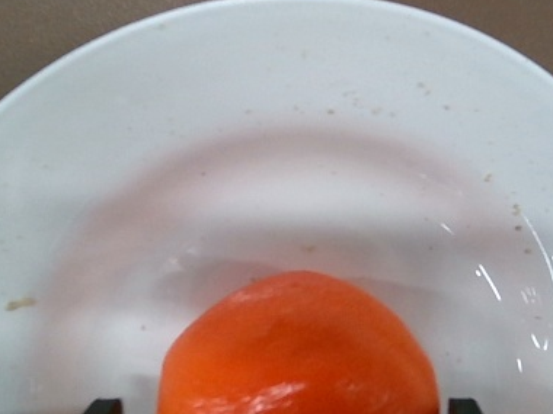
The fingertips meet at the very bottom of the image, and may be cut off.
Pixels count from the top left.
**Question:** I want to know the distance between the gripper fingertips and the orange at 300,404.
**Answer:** 4.9 centimeters.

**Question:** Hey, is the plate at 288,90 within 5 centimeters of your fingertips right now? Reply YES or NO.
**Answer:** NO.

